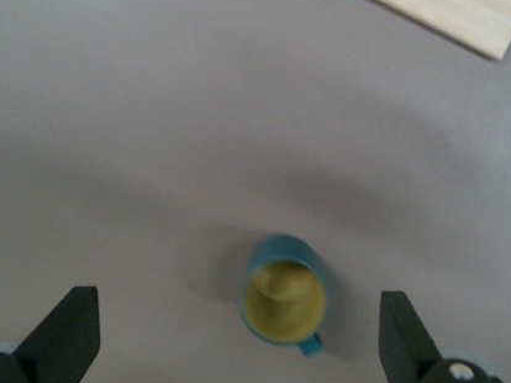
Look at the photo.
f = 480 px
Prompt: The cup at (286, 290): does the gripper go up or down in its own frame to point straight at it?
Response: down

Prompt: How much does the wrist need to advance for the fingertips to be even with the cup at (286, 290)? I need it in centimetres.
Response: 35.1 centimetres

